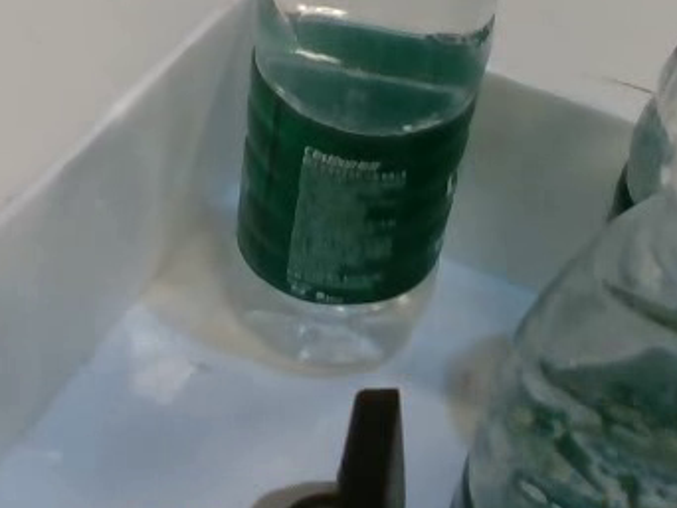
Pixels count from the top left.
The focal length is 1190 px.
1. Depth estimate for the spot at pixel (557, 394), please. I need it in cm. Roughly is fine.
19 centimeters
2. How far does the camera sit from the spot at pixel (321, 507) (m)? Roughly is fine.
0.13 meters
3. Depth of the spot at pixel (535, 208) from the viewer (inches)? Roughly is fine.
15 inches
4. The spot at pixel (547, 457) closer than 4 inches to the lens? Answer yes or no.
no
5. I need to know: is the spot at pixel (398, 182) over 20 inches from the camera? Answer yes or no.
no
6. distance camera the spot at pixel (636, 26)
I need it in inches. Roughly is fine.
21 inches
